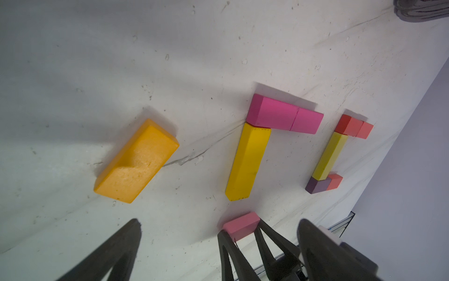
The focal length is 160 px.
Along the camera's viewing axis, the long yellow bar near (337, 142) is 270 millimeters out.
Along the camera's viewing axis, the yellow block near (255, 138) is 166 millimeters out.
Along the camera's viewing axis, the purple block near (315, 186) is 298 millimeters out.
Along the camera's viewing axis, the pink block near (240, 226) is 222 millimeters out.
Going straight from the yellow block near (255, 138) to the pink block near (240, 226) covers 130 millimeters.
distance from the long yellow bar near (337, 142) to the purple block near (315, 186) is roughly 87 millimeters
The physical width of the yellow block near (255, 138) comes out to 31 millimeters.
